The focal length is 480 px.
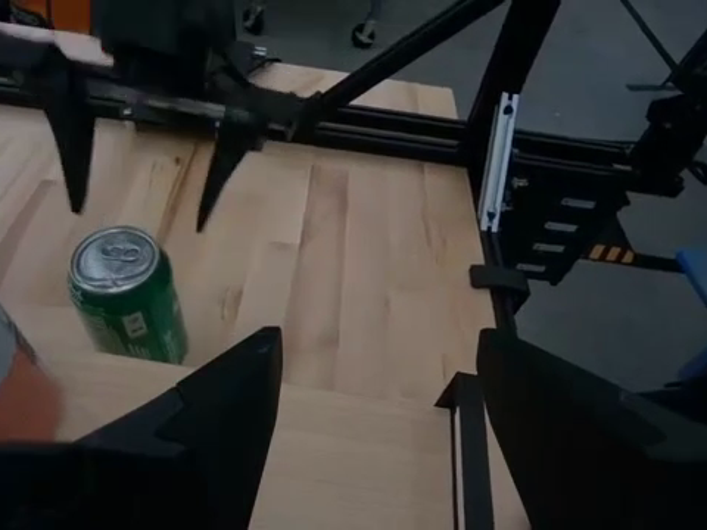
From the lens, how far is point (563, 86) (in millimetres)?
2415

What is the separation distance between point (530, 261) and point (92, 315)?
599 millimetres

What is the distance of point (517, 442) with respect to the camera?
0.290 ft

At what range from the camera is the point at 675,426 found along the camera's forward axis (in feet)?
0.21

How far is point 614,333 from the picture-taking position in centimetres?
148.9

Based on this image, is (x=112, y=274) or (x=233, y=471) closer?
(x=233, y=471)

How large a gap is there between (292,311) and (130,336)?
15.6 cm

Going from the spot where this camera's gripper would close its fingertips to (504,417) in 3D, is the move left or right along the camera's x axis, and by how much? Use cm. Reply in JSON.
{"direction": "right", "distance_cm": 2.2}

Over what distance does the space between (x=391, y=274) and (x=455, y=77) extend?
1843mm

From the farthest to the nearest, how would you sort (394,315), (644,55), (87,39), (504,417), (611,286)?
1. (644,55)
2. (611,286)
3. (87,39)
4. (394,315)
5. (504,417)

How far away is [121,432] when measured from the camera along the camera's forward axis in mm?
60

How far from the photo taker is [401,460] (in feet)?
0.71

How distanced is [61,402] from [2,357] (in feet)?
0.20

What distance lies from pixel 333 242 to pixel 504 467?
0.26m

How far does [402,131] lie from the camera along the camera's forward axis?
611 millimetres

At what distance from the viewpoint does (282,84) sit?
647 millimetres

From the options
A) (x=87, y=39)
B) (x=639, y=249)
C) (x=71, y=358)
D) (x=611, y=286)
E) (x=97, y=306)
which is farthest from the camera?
(x=639, y=249)

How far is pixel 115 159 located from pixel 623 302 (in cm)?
157.9

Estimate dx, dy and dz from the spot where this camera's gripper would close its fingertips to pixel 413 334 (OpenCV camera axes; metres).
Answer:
(0.047, 0.044, 0.325)

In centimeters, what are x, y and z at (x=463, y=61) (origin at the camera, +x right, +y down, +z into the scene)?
(49.8, -93.0, 218.9)

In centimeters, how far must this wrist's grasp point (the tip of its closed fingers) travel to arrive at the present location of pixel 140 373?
16.1

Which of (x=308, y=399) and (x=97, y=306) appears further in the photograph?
(x=97, y=306)

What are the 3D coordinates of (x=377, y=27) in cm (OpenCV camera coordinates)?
(12.5, -124.2, 249.4)

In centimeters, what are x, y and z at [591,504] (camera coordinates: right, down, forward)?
(3.4, 3.4, 6.8)

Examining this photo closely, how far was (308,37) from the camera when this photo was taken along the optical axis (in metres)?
2.33

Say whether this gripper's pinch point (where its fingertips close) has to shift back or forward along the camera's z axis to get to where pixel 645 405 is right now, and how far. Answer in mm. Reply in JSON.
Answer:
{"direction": "back", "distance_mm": 39}

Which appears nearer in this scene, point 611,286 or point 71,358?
point 71,358
